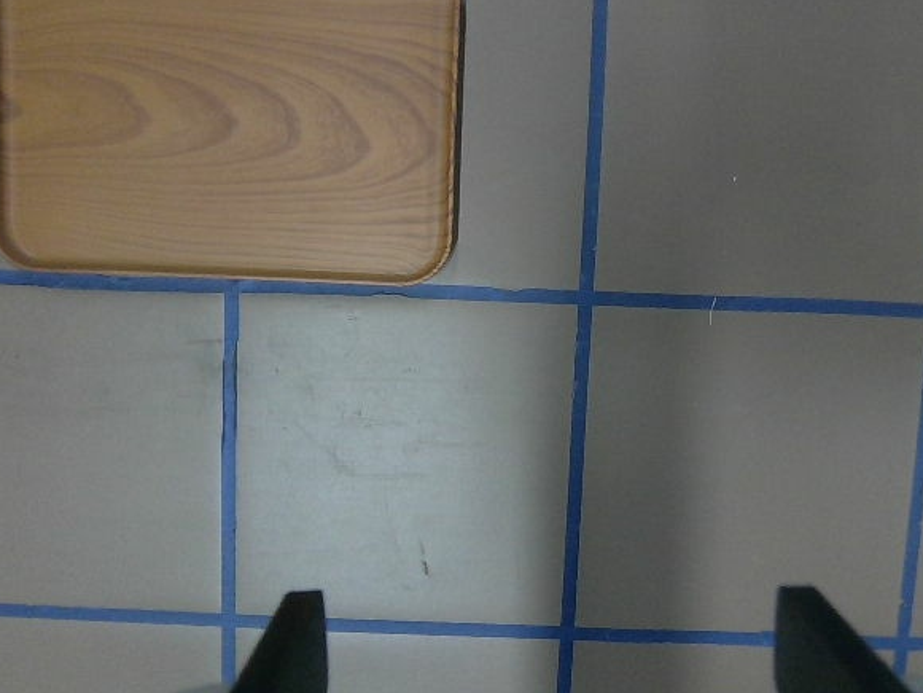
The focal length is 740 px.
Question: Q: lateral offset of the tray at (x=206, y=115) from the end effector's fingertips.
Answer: The TCP must translate sideways to align with the tray at (x=206, y=115), by 20.2 cm left.

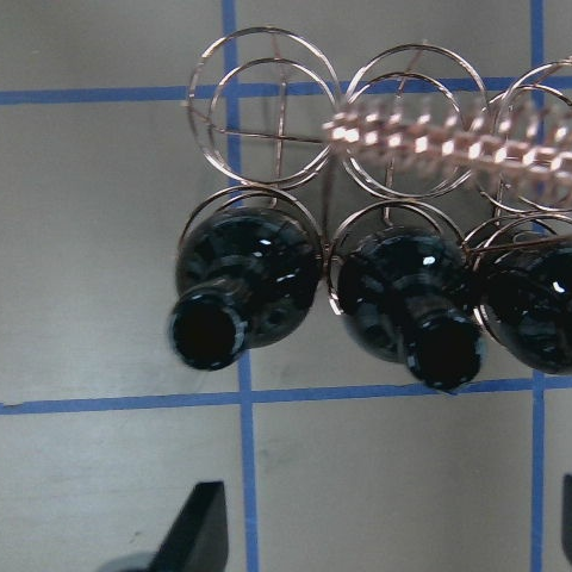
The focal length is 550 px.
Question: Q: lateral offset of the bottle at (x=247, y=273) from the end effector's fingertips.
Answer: The TCP must translate sideways to align with the bottle at (x=247, y=273), by 5.1 cm left.

